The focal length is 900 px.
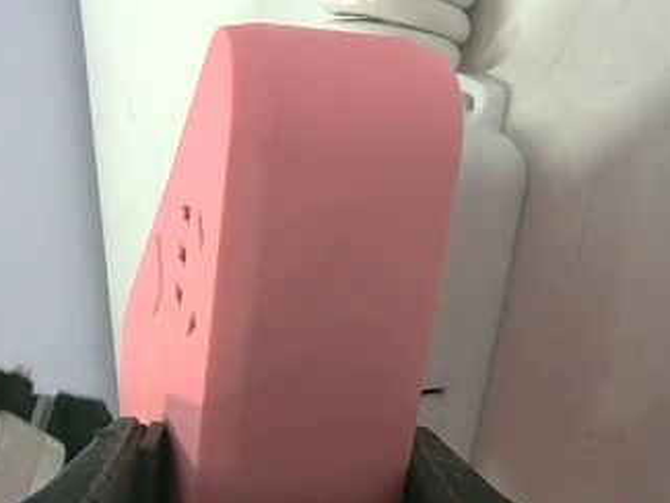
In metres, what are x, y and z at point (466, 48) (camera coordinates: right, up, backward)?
(0.029, 0.045, -0.206)

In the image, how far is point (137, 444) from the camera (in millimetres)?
124

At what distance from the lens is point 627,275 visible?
159 mm

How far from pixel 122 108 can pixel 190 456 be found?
55.2 centimetres

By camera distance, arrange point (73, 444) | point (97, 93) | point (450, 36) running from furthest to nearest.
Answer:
1. point (97, 93)
2. point (73, 444)
3. point (450, 36)

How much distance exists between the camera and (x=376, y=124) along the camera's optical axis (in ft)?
0.351

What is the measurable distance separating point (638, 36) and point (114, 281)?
65.0cm

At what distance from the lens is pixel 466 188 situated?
0.180 metres

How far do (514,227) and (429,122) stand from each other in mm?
85

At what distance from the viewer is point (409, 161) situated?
109 mm

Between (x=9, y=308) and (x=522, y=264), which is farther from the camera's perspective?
(x=9, y=308)

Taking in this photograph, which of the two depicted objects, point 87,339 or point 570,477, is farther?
point 87,339

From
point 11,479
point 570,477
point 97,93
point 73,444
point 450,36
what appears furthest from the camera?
point 97,93

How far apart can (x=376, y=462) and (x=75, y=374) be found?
0.711 metres

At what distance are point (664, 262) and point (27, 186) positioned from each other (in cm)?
71.5

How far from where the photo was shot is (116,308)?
2.486ft

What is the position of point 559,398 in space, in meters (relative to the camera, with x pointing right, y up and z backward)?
(0.045, -0.030, -0.179)

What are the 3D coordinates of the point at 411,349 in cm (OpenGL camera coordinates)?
(1.0, -1.3, -11.6)

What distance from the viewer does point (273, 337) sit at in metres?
0.111

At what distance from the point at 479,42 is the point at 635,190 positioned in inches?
2.34

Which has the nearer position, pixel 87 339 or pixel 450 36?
pixel 450 36

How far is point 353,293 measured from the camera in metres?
0.112

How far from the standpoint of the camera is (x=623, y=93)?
6.26 inches
